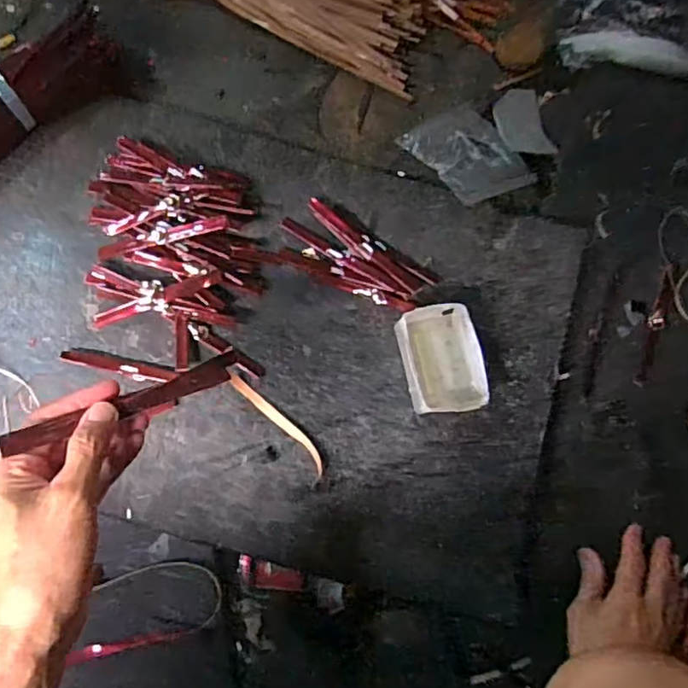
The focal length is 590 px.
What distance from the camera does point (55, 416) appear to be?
0.349 m

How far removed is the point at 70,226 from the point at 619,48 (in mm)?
658

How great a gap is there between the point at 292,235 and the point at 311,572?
34.1 centimetres

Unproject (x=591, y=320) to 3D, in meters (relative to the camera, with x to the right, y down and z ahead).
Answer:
(0.264, -0.027, 0.674)

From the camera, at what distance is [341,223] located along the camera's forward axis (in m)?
0.634

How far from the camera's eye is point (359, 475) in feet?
1.990

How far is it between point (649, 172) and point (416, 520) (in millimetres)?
475

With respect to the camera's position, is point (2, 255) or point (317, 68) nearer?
point (2, 255)

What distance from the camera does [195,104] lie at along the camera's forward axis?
0.665m

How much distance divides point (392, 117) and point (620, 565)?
0.531 meters

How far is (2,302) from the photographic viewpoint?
585mm

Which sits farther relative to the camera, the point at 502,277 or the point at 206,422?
the point at 502,277

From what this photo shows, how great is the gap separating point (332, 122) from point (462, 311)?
0.276m

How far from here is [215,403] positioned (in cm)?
59.7

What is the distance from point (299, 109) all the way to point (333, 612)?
544mm

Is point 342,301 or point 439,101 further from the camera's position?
point 439,101

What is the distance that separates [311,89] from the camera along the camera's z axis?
27.28 inches

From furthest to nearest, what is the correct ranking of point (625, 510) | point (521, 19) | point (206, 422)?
point (521, 19) > point (625, 510) > point (206, 422)

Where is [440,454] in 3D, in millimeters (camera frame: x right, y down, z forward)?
(94, 110, 621)

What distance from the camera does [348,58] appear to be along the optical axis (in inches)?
27.65

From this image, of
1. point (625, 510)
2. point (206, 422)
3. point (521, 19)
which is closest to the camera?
point (206, 422)

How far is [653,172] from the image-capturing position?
710 mm

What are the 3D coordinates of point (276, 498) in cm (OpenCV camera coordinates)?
(-6.7, 14.9, 58.4)
